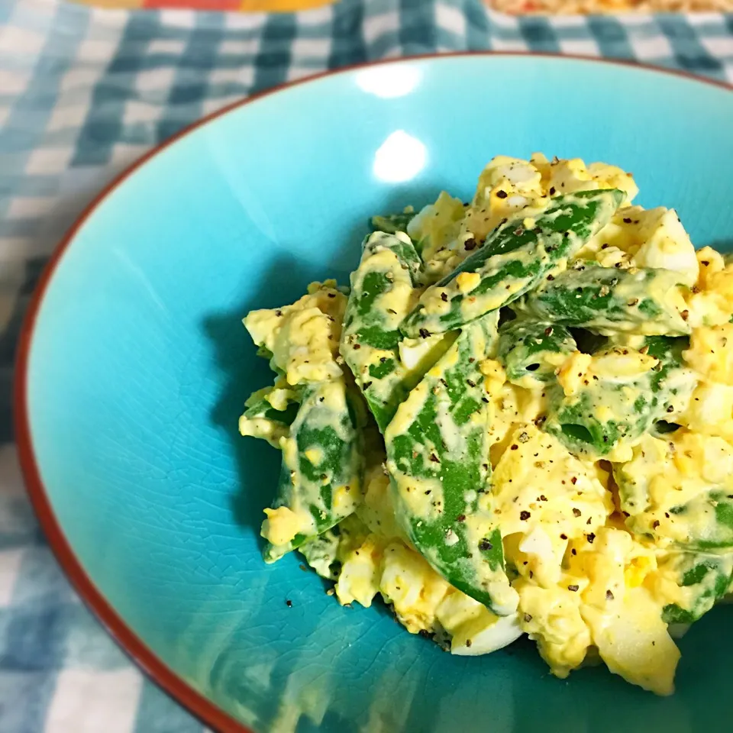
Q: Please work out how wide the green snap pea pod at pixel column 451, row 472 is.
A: 2.0 cm
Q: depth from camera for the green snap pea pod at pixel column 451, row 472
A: 24.8 cm
